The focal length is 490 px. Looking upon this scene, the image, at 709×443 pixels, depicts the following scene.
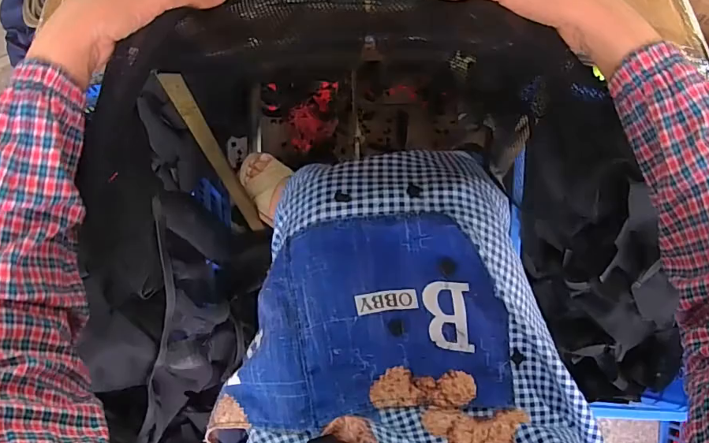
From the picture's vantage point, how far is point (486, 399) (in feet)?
1.33

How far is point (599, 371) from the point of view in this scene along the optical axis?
758 mm

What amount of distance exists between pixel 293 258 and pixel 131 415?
0.59 m

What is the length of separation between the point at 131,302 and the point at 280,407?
1.432 feet

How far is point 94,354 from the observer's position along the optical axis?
68.8 cm

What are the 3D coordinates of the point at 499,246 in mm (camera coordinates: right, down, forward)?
(135, 21, 442)

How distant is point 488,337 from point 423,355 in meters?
0.06

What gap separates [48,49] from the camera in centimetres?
22.9

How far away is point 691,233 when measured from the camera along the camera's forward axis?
0.25 m

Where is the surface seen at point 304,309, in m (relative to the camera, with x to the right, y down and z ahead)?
(-0.043, 0.075, 0.410)

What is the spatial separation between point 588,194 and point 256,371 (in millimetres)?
577

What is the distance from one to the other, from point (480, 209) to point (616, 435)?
2.828ft

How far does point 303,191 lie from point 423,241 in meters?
0.13

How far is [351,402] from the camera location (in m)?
0.41

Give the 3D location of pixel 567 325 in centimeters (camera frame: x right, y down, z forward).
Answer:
(35.9, 16.3, 74.8)

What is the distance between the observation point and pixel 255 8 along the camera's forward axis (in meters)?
0.33

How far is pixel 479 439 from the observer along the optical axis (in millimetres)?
368

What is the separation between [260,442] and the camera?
40.5 centimetres
